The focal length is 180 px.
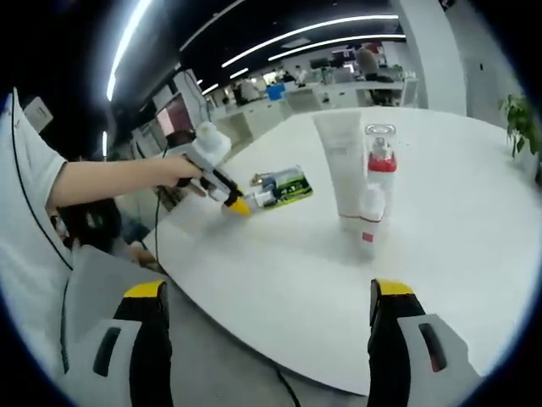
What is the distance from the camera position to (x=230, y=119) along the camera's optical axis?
336.4 cm

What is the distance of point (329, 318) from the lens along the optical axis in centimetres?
18.3

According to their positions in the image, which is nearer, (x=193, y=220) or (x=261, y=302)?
(x=261, y=302)

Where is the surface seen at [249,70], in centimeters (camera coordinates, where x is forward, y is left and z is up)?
(432.2, 57.0, 402.9)

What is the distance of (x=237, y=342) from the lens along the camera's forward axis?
205 millimetres

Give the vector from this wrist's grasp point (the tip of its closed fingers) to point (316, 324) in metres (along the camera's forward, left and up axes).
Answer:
(0.055, -0.049, -0.095)

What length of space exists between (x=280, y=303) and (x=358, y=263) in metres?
0.126

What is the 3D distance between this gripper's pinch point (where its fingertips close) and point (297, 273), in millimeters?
140

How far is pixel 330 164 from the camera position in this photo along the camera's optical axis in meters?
0.226

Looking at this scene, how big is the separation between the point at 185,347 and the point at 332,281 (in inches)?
9.31

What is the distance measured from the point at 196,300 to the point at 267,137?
805 mm

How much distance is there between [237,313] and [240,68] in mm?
5909

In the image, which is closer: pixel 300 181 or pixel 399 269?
pixel 399 269

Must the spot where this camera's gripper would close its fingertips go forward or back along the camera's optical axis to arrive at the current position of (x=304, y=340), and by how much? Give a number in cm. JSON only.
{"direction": "forward", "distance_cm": 4.3}

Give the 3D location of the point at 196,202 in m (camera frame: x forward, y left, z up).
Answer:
(0.575, 0.241, 0.006)

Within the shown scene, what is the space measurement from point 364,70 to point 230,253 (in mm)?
4570

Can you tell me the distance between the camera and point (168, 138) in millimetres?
777

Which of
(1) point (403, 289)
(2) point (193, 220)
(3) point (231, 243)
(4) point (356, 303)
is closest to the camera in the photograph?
(1) point (403, 289)

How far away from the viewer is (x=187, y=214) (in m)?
0.533

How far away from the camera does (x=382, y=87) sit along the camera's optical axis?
1533 mm

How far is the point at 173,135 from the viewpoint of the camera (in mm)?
730

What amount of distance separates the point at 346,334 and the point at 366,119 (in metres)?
0.826

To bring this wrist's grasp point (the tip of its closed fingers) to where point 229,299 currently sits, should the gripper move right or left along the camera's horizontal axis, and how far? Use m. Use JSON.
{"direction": "left", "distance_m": 0.072}

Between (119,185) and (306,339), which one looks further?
(119,185)

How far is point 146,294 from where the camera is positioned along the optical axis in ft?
0.248

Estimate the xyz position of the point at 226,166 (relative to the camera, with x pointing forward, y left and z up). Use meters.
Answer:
(0.742, 0.178, 0.160)

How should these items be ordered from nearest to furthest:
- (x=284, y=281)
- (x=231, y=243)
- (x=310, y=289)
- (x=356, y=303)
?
(x=356, y=303), (x=310, y=289), (x=284, y=281), (x=231, y=243)
